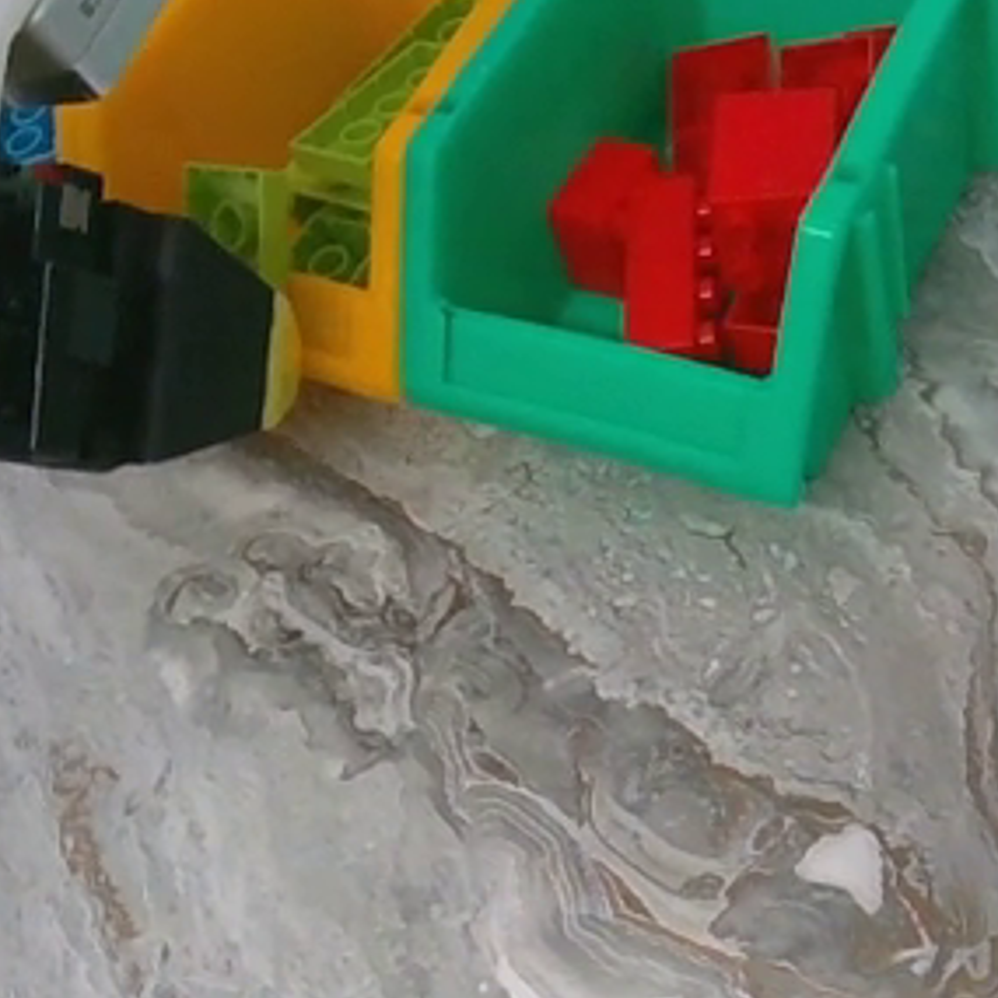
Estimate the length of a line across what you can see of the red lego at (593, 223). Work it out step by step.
Physical size ≈ 4.1 cm
Edge pixels: (575, 284), (618, 143)
Size in the image = sqrt((618 - 575)^2 + (284 - 143)^2) = 147 px
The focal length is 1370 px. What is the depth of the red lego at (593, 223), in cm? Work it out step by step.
Depth = focal length * physical size / size in the image = 1370 * 4.1 / 147 = 38.2 cm
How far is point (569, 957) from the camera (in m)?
0.319
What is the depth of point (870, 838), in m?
0.315
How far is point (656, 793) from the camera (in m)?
0.334
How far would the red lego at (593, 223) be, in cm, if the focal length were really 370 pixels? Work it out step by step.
Depth = focal length * physical size / size in the image = 370 * 4.1 / 147 = 10.3 cm
